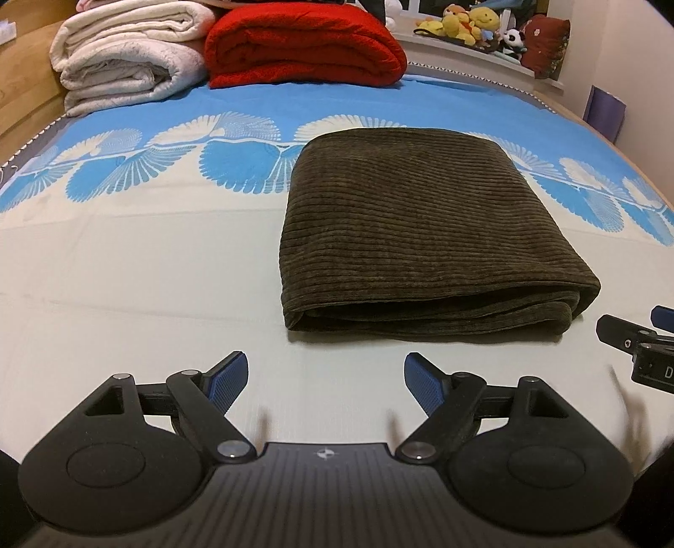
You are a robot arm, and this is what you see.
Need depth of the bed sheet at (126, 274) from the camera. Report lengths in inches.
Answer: Estimated at 11.5 in.
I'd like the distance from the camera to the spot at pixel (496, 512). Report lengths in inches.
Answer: Maybe 1.5 in.
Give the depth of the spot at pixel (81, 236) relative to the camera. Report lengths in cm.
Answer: Close to 33.9 cm.
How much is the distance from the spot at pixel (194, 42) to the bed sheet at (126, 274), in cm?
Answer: The distance is about 83.5 cm.
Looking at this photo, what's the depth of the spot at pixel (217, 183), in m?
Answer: It's roughly 0.405 m from the lens.
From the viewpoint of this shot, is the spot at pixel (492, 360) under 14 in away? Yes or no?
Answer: Yes
